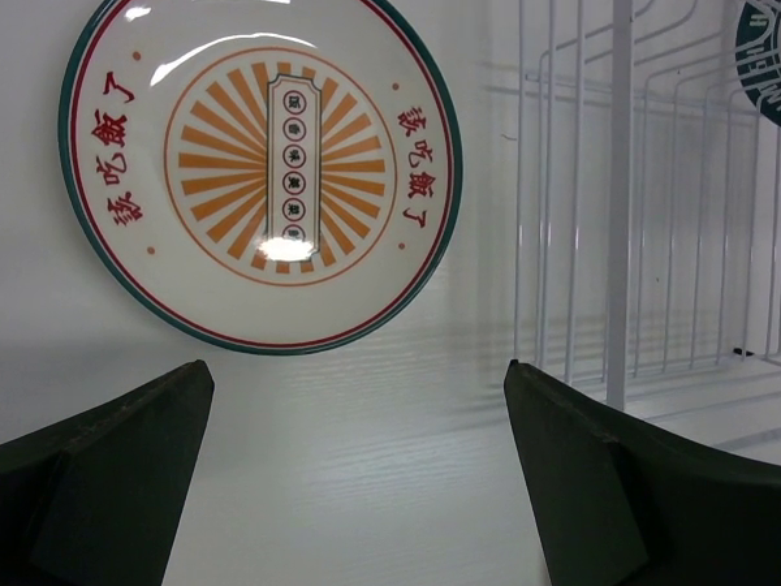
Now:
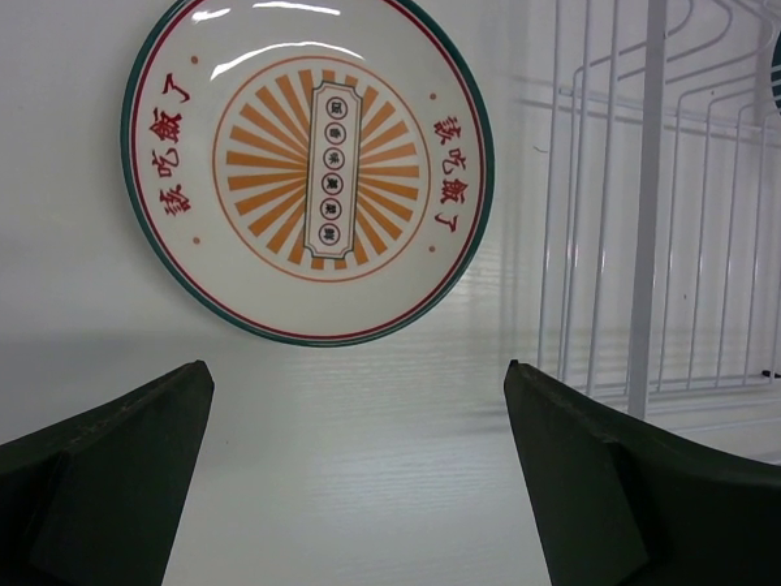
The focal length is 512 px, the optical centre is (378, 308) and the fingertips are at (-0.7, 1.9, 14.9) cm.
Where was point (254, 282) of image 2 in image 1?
[216, 291]
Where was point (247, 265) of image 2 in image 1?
[209, 273]
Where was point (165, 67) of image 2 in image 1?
[105, 65]
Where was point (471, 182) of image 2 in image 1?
[439, 175]
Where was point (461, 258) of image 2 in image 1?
[432, 254]
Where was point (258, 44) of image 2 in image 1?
[206, 38]
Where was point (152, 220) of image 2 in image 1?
[100, 231]
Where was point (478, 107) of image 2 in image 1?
[443, 96]
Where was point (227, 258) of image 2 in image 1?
[185, 267]
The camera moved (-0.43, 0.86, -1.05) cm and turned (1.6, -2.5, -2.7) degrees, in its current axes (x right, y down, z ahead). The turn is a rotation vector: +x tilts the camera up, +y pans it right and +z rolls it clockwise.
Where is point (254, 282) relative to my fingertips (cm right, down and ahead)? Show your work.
Same point in image 1: (216, 291)
Lens distortion: small
With the camera's turn undone = (216, 291) rotated by (-1.6, 2.5, 2.7) degrees = (241, 298)
Parallax in y = 298 - 282 = 16 px
Pixels from centre = 298 - 308 = -10 px
Depth = (focal length · move down - pixels from centre · move ahead) / parallax = (512 · 0.86 - (-10) · (-1.05)) / 16 = (440.32 - 10.5) / 16 = 429.82 / 16 = 26.9 cm
Right of the camera = (x - centre x) · depth / focal length = (254 - 378) · 26.9 / 512 = -6.5 cm
Down from the camera = (y - centre y) · depth / focal length = (282 - 308) · 26.9 / 512 = -1.4 cm
From the fingertips = (right, down, depth) - fingertips = (-6.5, -1.4, 26.9) - (-0.7, 1.9, 14.9) = (-5.8, -3.3, 12.0) cm
Between the fingers? no
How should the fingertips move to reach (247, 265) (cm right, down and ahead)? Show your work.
Same point in image 1: (209, 273)
Lens distortion: small
With the camera's turn undone = (209, 273) rotated by (-1.6, 2.5, 2.7) degrees = (235, 280)
Parallax in y = 280 - 265 = 15 px
Pixels from centre = 280 - 308 = -28 px
Depth = (focal length · move down - pixels from centre · move ahead) / parallax = (512 · 0.86 - (-28) · (-1.05)) / 15 = (440.32 - 29.4) / 15 = 410.92 / 15 = 27.4 cm
Right of the camera = (x - centre x) · depth / focal length = (247 - 378) · 27.4 / 512 = -7.0 cm
Down from the camera = (y - centre y) · depth / focal length = (265 - 308) · 27.4 / 512 = -2.3 cm
From the fingertips = (right, down, depth) - fingertips = (-7.0, -2.3, 27.4) - (-0.7, 1.9, 14.9) = (-6.3, -4.2, 12.5) cm
Between the fingers? no
